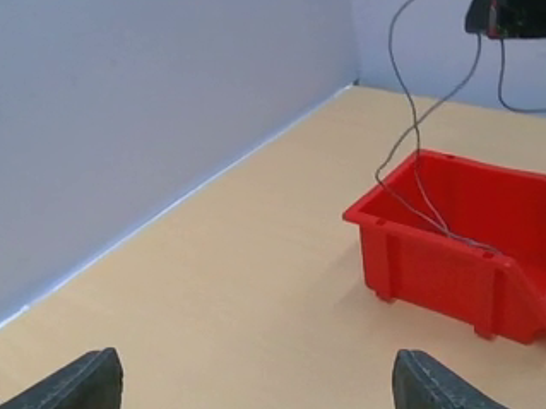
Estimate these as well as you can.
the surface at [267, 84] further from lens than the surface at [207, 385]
Yep

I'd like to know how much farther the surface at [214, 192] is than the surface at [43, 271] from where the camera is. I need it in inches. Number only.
4.3

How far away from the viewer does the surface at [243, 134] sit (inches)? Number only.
32.2

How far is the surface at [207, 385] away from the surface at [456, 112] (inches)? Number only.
19.4

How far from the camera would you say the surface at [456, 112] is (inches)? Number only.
32.7

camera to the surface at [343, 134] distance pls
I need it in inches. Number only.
32.6

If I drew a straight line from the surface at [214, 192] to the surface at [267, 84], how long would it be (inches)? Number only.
6.3

